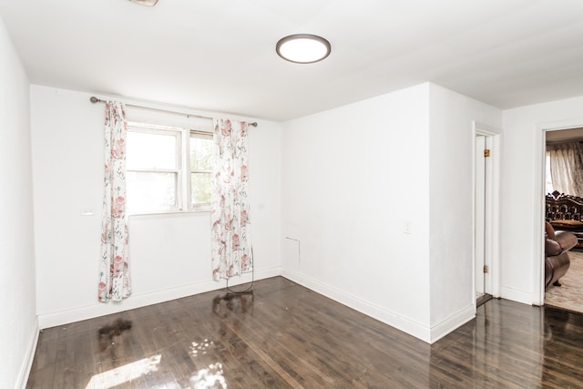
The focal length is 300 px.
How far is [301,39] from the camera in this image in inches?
76.4

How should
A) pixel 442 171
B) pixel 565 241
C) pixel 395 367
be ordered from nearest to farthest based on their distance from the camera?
pixel 395 367, pixel 442 171, pixel 565 241

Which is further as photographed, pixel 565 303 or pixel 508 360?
pixel 565 303

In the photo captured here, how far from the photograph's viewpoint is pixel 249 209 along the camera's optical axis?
443cm

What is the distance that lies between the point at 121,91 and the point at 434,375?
12.6 ft

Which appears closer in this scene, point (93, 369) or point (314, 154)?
point (93, 369)

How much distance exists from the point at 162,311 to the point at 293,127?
117 inches

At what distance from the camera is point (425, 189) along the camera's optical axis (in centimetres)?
284

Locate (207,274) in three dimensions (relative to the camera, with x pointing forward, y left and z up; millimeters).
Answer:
(4137, 1149, -1093)

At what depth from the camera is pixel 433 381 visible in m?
2.24

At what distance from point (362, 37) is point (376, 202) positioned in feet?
5.96

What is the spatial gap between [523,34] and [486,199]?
2434 mm

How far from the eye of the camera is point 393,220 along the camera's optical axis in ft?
10.3

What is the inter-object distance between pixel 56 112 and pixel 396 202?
3.59 meters

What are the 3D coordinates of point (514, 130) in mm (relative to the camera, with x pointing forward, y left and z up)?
(3736, -2742, 785)

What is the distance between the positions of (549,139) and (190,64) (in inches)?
293

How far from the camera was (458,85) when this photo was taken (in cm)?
287

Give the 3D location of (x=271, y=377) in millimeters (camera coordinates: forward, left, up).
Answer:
(2303, 149, -1389)

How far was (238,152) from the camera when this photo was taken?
425cm

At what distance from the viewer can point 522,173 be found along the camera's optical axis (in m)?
3.66

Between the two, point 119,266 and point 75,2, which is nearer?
point 75,2

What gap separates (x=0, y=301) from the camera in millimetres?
1660

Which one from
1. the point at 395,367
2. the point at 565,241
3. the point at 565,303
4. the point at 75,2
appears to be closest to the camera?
the point at 75,2
